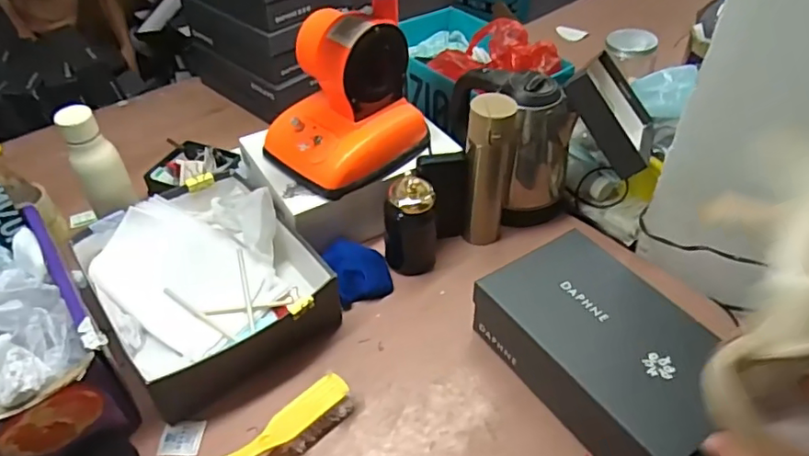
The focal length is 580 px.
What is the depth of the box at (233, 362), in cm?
79.4
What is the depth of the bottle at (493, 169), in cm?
86.6
